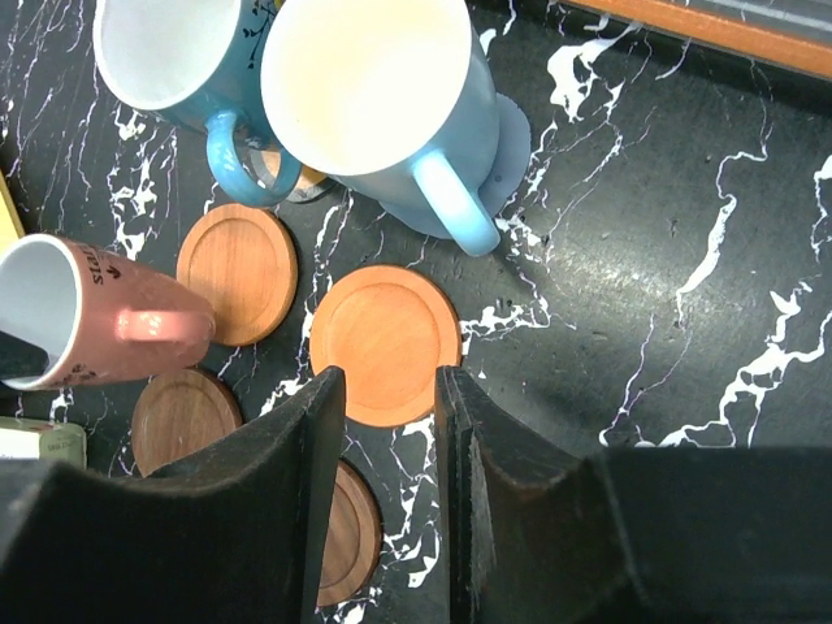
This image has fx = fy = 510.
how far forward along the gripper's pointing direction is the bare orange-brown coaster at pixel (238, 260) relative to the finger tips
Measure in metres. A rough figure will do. 0.15 metres
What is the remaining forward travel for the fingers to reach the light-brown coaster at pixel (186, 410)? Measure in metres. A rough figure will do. 0.08 metres
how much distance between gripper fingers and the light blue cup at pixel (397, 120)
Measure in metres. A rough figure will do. 0.09 metres
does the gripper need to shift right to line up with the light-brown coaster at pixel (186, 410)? No
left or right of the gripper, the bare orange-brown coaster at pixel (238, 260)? Left
